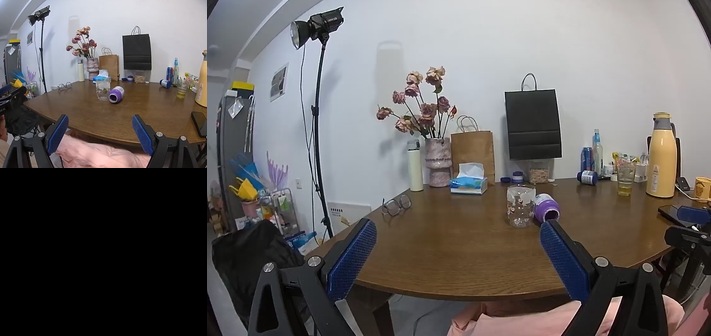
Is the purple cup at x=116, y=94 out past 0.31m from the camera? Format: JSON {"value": true}
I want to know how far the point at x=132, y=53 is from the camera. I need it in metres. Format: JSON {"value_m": 0.785}
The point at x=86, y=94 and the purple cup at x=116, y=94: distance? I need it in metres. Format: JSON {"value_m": 0.223}
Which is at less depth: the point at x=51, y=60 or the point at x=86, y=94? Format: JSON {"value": "point at x=86, y=94"}
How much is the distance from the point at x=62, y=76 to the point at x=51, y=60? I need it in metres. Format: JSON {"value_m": 0.366}
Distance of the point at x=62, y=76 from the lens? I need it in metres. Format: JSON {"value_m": 1.340}
